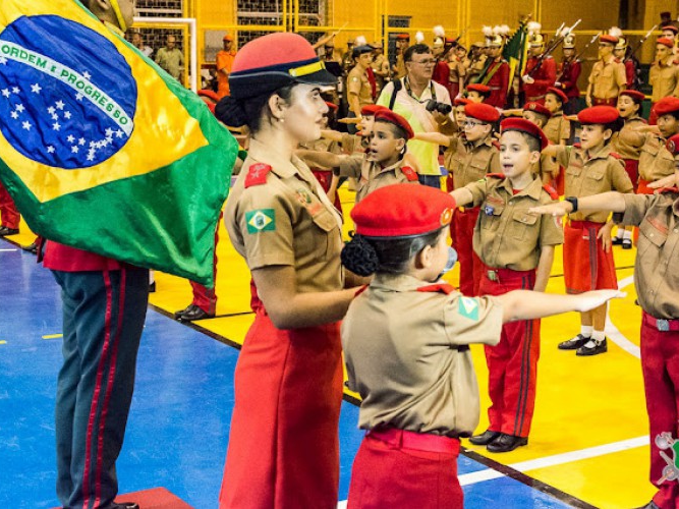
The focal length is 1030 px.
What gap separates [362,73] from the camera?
57.3 feet

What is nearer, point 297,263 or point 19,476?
point 297,263

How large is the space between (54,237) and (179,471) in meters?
2.03

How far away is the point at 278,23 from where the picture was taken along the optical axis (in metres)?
19.8

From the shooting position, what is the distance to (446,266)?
311 cm

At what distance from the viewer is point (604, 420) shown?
20.0ft

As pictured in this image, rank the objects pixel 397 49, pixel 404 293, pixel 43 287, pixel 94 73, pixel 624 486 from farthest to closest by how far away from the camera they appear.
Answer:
pixel 397 49 → pixel 43 287 → pixel 624 486 → pixel 94 73 → pixel 404 293

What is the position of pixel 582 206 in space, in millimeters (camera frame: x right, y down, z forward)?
(1065, -212, 4501)

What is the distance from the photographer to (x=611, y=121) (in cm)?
788

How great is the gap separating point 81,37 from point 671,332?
2.82m

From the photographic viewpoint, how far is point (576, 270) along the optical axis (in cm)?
783

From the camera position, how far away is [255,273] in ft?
10.0

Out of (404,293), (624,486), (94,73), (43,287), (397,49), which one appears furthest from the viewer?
(397,49)

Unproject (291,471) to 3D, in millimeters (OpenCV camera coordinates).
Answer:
(-146, 664, 3153)

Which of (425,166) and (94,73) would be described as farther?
(425,166)

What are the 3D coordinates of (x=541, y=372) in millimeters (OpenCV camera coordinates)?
(1397, 815, 7129)

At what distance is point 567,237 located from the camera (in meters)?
7.94

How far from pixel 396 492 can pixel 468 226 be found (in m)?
5.76

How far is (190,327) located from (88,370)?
4.42 metres

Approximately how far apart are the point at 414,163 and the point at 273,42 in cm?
440

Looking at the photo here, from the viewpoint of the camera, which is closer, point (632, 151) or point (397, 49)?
point (632, 151)

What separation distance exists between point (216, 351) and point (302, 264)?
453 cm

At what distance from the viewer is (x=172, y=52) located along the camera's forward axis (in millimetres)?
17668
